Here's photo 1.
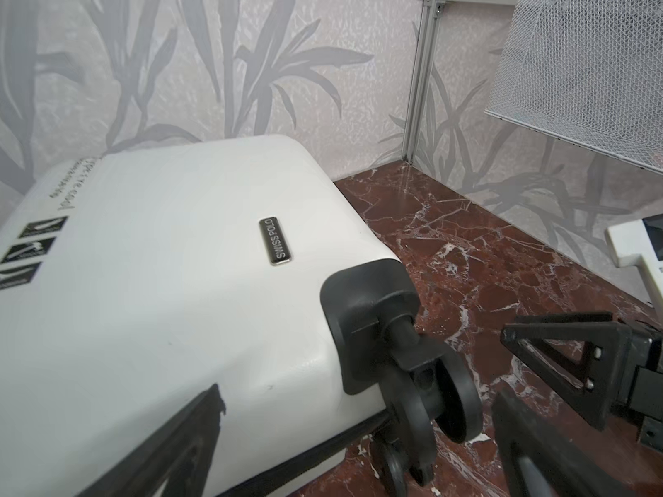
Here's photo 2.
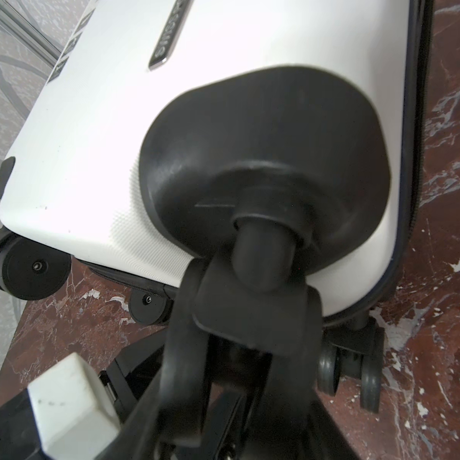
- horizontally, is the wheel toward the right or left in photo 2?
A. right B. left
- B
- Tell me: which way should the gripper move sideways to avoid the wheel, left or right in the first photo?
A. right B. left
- B
